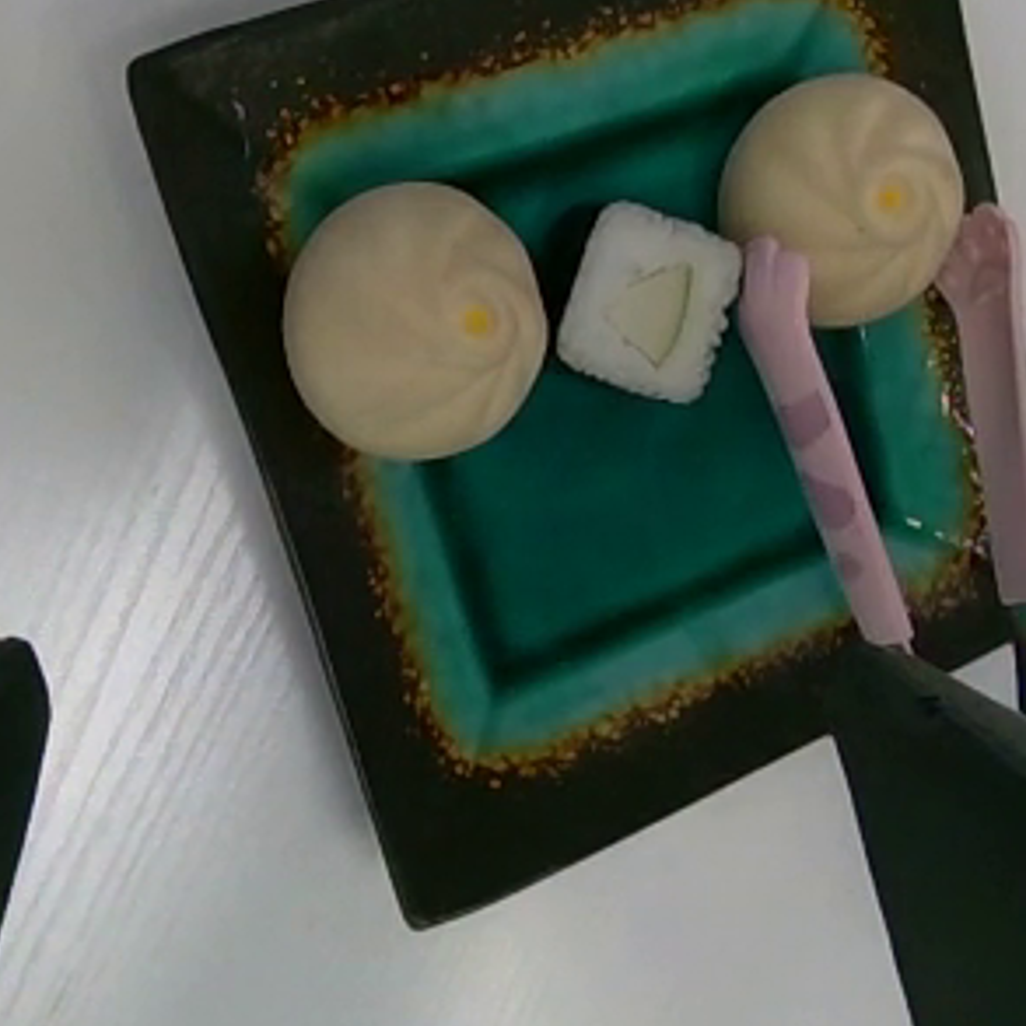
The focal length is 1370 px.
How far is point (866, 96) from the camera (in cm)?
31.3
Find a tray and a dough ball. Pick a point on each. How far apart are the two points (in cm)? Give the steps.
Tray: at (467, 859), depth ≈ 32.4 cm
Dough ball: at (842, 201), depth ≈ 31.3 cm
Difference across the image ≈ 17.6 cm
Depth difference = 32.4 - 31.3 = 1.1 cm
Distance = √(difference across the image² + depth difference²) = √(17.6² + 1.1²) = 17.6 cm
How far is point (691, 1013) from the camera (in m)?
0.386
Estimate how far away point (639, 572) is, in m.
0.345
